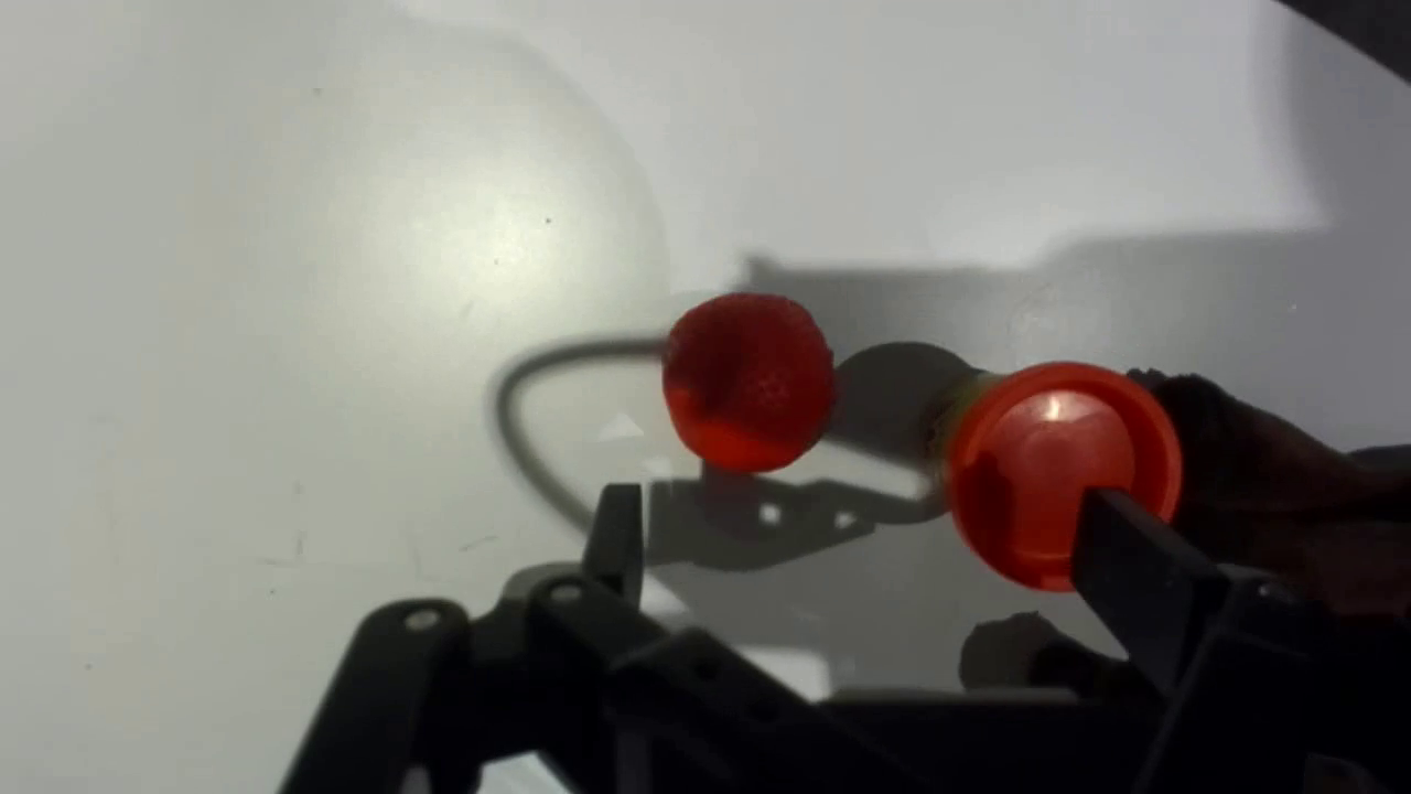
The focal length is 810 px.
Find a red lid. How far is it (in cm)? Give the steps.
Pixel: (1065, 431)
Opposite edges: (964, 536), (1154, 399)
Size in the image = sqrt((1154 - 964)^2 + (536 - 399)^2) = 234 px
Actual size: about 4.8 cm
Depth = focal length * actual size / size in the image = 810 * 4.8 / 234 = 16.6 cm
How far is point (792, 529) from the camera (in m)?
0.237
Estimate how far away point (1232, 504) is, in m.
0.211
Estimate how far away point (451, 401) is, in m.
0.230
